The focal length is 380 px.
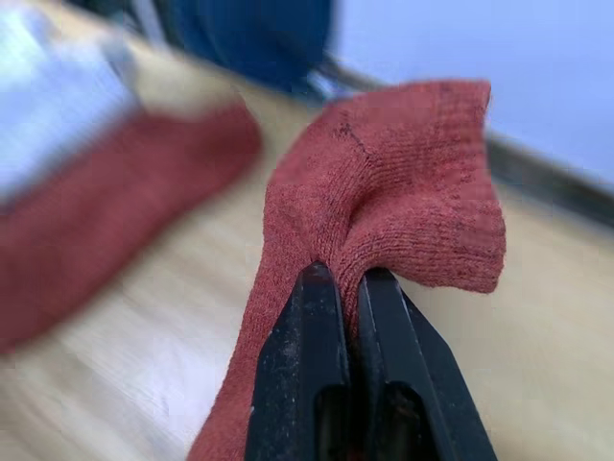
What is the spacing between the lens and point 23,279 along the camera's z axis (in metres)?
0.191

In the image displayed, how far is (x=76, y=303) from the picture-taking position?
18.7 cm

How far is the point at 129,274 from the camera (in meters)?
0.195

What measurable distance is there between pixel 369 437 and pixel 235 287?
0.455 feet

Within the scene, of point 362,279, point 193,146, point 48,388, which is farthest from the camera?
point 193,146

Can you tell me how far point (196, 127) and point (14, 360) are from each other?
163 millimetres

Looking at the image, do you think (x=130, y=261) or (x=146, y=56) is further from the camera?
(x=146, y=56)

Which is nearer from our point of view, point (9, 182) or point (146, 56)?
point (9, 182)

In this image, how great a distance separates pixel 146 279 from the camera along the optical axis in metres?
0.194

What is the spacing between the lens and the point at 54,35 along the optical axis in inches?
12.26

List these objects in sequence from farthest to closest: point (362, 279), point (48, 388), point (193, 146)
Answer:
point (193, 146) → point (48, 388) → point (362, 279)

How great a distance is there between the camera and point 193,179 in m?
0.227

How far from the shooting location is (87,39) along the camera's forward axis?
1.022 feet

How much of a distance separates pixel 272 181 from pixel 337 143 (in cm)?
2.5

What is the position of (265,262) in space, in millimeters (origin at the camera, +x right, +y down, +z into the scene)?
(-13, 11, 116)

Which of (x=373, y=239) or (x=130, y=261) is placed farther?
(x=130, y=261)

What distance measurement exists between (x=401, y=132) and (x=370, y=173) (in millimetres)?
15

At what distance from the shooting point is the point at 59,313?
7.23 inches

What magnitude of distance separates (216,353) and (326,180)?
0.357 feet

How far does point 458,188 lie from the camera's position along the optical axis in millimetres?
94

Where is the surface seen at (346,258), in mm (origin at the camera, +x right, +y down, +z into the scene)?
(9, 7, 86)

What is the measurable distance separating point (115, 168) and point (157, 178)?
2.8 centimetres

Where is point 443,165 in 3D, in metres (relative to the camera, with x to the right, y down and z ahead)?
(0.036, -0.016, 0.100)
